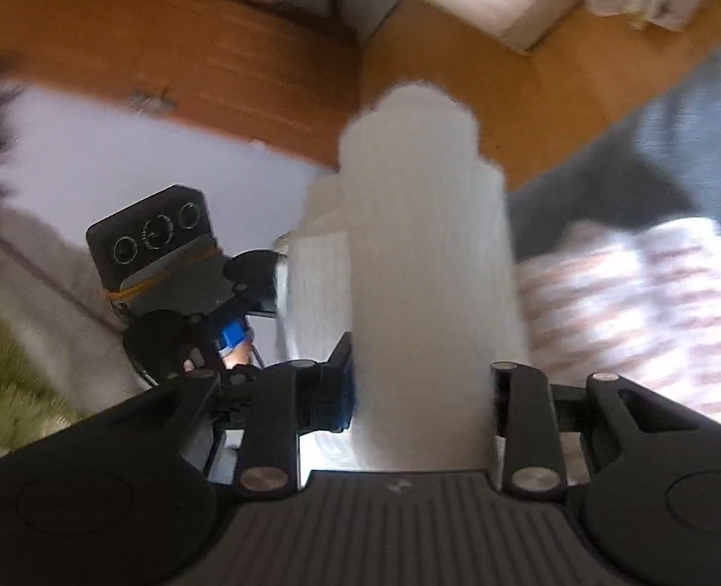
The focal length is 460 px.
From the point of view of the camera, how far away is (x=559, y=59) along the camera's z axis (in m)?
1.098

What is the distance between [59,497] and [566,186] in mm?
463

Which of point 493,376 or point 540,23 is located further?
point 540,23

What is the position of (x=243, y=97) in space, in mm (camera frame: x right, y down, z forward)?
(-673, -1076, 2368)

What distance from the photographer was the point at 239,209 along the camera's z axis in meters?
2.356

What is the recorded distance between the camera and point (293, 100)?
2.508 m

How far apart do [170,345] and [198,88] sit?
7.950 feet

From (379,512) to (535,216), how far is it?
0.441 m

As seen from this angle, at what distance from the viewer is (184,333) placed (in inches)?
10.03

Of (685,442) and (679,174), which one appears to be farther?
(679,174)

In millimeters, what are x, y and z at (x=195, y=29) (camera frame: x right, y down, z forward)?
(-993, -1486, 2242)

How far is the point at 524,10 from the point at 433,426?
1.283 meters

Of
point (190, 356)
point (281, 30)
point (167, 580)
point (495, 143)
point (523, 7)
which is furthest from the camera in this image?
point (281, 30)

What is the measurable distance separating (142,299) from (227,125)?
7.662ft

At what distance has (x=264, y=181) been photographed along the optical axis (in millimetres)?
2443

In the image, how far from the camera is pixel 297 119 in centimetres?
250.9

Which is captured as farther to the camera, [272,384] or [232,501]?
[272,384]

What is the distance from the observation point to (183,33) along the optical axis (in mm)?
2207

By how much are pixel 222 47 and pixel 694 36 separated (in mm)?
2394

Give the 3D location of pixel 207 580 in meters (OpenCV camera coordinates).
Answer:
(-0.019, 0.034, 0.045)

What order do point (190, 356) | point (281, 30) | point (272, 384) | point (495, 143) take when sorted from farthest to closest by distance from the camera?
point (281, 30), point (495, 143), point (190, 356), point (272, 384)

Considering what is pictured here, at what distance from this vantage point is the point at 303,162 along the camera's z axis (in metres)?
2.576

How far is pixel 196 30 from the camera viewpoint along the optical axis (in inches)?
88.40
